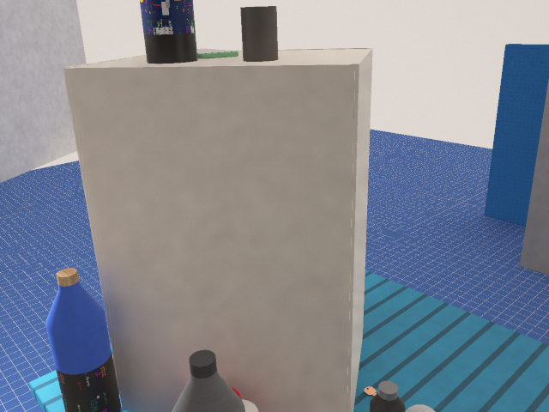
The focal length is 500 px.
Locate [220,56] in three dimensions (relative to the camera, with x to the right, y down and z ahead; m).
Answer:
(-0.086, -0.240, 0.801)

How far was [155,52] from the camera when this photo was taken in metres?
0.724

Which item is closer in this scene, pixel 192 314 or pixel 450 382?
pixel 192 314

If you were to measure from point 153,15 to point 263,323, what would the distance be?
1.587 ft

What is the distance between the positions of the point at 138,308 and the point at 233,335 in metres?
0.167

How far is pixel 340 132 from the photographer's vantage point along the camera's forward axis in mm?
649

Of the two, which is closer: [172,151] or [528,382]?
[172,151]

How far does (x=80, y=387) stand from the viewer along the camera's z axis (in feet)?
2.599

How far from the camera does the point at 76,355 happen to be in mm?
772

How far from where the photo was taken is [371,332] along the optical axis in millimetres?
1122

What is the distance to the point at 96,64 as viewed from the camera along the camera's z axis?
749mm

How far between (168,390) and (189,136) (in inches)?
18.21

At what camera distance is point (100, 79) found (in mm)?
702

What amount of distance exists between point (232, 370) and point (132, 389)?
20.7 cm

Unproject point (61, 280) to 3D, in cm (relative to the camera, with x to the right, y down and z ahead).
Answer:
(-32.3, 11.2, 75.8)

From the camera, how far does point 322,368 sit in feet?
2.578

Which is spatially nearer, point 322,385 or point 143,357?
point 322,385
